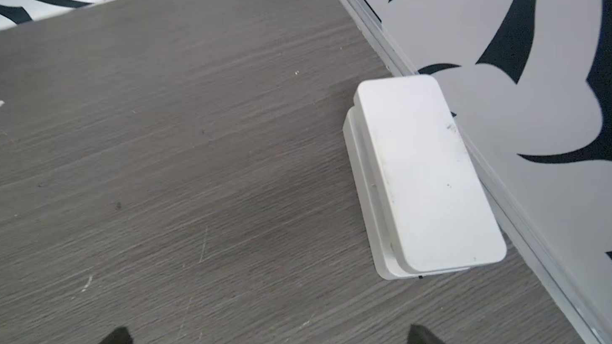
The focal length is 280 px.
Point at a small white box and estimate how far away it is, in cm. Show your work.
Position in the image: (429, 221)
Endpoints: (397, 77), (444, 272)
Size in the image = sqrt((444 - 397)^2 + (272 - 77)^2) = 201 px
True size ≈ 14.7 cm
Depth = focal length * true size / size in the image = 280 * 14.7 / 201 = 20.5 cm
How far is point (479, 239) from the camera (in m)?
0.187
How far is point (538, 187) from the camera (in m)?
0.269
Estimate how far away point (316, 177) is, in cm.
26.2
